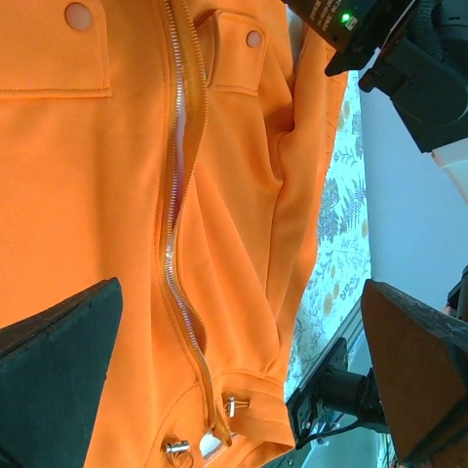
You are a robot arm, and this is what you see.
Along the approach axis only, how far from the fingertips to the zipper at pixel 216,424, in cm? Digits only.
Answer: 4.2
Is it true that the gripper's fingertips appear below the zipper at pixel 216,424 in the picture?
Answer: no
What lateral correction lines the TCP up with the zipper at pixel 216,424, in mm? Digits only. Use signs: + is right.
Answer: -29
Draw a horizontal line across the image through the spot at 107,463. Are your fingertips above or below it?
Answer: above
